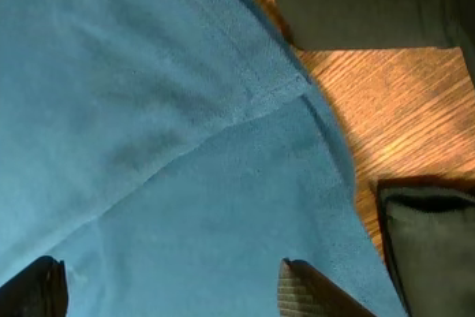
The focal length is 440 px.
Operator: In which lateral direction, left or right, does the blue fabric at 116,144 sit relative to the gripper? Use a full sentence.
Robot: With the gripper as reference, the blue fabric at 116,144 sits to the left.
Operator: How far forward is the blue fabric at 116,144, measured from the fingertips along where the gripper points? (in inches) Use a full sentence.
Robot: Moving straight along its axis, the tool tip reaches the level of the blue fabric at 116,144 after 7.0 inches.
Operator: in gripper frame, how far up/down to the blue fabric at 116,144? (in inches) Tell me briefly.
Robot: Go 2.5 inches down.
